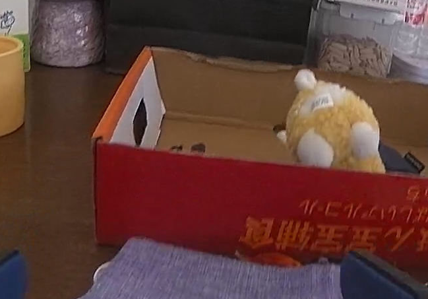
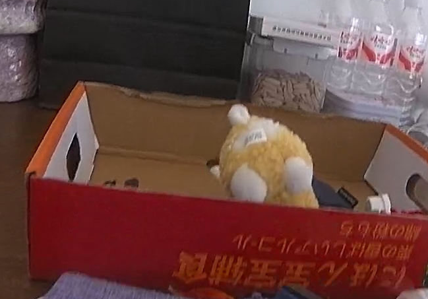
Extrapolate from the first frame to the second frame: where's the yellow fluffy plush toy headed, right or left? Left
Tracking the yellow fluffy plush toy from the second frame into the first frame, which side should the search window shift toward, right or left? Right
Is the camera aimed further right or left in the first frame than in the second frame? Left
